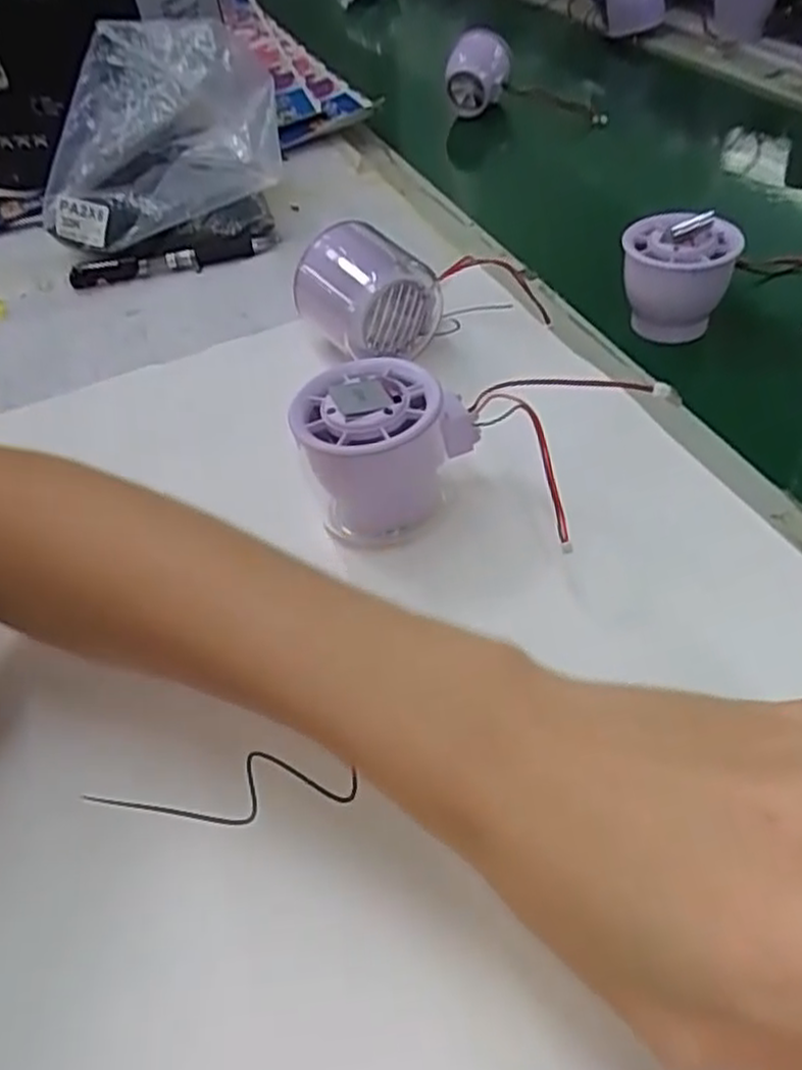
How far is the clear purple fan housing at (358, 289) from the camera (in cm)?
40.9
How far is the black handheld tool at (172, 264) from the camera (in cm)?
53.2
